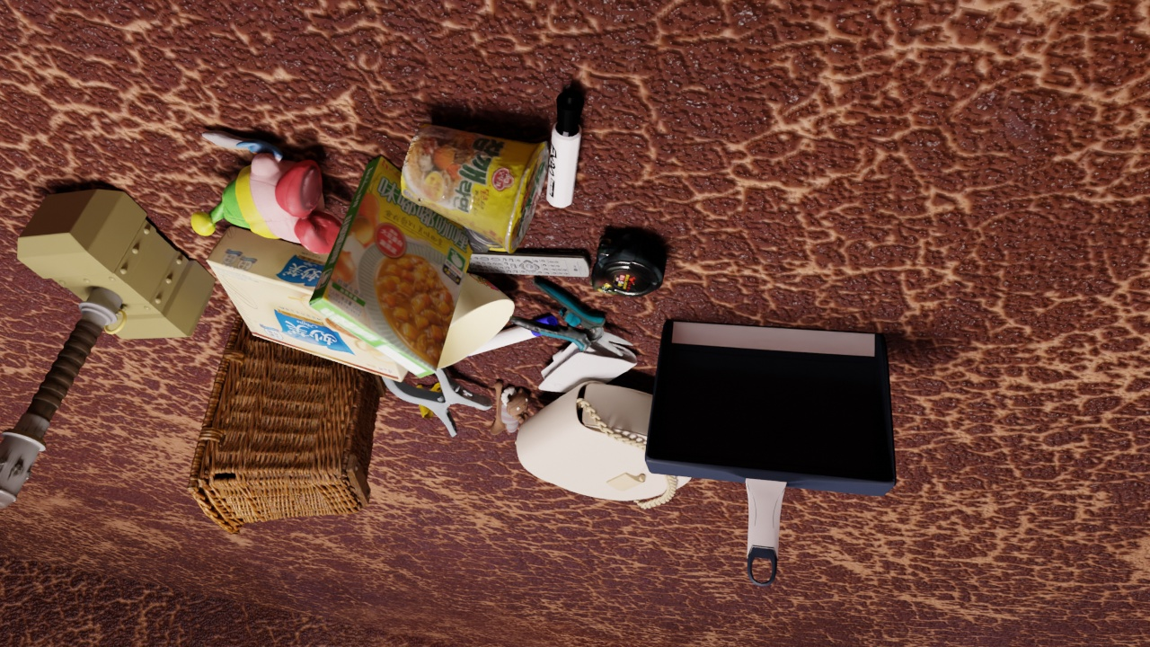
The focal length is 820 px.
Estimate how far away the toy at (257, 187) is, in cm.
79.0
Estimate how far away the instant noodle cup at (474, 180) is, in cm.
71.5
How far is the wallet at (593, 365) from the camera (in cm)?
100.7
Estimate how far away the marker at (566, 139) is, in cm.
70.7
